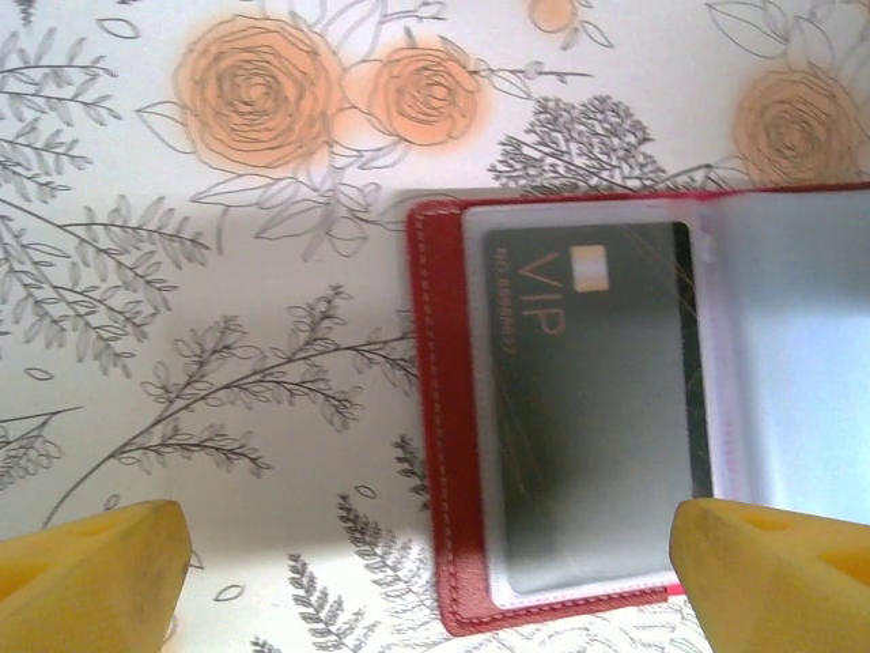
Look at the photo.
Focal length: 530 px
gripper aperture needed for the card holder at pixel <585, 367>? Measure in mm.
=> 83 mm
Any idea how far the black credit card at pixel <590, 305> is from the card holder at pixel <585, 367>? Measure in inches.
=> 0.6 in
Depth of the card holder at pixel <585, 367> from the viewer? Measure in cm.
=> 12.7 cm
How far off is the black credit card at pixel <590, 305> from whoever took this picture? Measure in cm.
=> 12.8 cm
